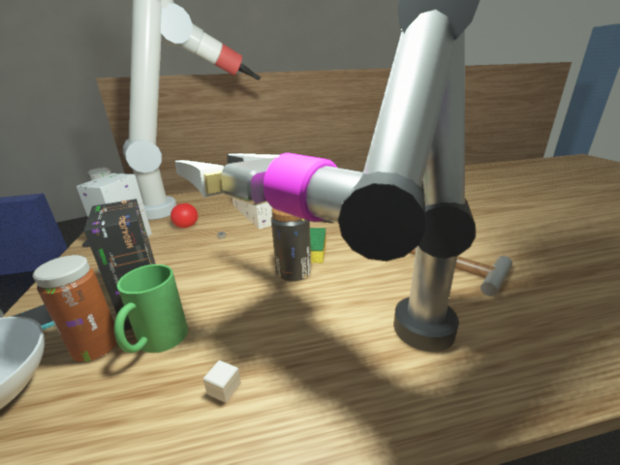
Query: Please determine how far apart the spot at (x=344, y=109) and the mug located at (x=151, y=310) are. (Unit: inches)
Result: 43.1 inches
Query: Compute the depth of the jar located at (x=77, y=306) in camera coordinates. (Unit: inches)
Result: 15.9 inches
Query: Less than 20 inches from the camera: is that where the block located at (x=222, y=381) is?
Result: yes
